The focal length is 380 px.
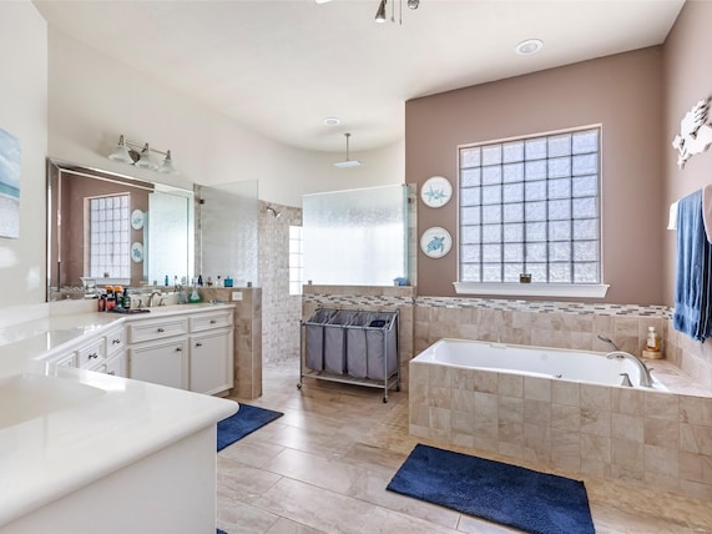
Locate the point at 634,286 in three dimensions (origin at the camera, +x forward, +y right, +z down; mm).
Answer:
(3222, 2287, 159)

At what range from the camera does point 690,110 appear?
2617 mm

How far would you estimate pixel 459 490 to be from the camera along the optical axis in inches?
85.3

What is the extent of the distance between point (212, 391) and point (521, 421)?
2.56 meters

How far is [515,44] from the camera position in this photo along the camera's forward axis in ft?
10.1

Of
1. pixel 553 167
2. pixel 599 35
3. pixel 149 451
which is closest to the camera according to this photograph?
pixel 149 451

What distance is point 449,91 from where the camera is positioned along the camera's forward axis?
384cm

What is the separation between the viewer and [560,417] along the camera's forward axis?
2.51 metres

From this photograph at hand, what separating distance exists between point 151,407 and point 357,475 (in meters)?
1.77

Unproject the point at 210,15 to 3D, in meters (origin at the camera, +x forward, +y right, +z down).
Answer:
(2.67, -1.03, -1.76)

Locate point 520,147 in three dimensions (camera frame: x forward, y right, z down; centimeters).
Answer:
(366, 155, -112)

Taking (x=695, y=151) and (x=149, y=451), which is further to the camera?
(x=695, y=151)

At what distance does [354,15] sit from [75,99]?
2.23 m

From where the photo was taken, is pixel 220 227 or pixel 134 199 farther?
pixel 220 227

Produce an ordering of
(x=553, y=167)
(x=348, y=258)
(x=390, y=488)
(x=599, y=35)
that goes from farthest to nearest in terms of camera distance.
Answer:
(x=348, y=258)
(x=553, y=167)
(x=599, y=35)
(x=390, y=488)

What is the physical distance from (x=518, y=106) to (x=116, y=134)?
3.59 metres

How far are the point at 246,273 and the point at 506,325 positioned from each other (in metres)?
2.62

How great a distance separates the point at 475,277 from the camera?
12.5 ft

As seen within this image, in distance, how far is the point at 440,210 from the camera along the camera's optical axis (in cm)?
390

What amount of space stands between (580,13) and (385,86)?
64.0 inches

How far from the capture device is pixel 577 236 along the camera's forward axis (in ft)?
11.3

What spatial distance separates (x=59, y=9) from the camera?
2.56 metres

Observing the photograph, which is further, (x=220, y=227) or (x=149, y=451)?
(x=220, y=227)
